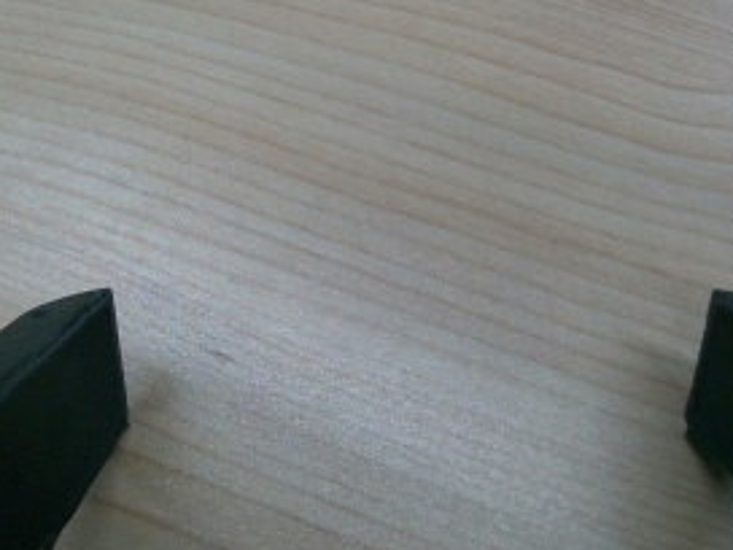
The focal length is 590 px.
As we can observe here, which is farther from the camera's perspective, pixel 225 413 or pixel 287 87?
pixel 287 87

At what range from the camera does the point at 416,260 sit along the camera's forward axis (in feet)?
0.359

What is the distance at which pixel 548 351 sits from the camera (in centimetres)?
10.2

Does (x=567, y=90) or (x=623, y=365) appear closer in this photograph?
(x=623, y=365)

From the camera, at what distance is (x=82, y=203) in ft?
0.373

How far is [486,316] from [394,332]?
0.054 ft

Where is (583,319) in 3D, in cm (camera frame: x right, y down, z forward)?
(3.8, 0.8, 10.5)

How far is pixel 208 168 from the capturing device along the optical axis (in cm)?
11.8

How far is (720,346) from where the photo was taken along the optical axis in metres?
0.077

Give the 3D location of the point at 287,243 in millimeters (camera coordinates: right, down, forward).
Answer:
(-15, -6, 110)

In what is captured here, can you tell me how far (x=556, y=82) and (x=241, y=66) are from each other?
2.76 inches

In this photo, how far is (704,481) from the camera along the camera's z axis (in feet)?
0.305

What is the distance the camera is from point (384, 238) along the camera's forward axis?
4.38 inches

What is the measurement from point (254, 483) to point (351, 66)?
9.0cm

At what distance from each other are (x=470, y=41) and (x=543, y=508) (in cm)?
10.0

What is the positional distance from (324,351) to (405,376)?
1.4cm

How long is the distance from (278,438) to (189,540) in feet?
0.065

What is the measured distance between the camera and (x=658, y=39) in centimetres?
13.6

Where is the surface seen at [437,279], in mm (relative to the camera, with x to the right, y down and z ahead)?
(13, 1, 108)

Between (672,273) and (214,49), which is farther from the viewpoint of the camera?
(214,49)

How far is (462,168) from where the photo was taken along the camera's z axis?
11.9cm
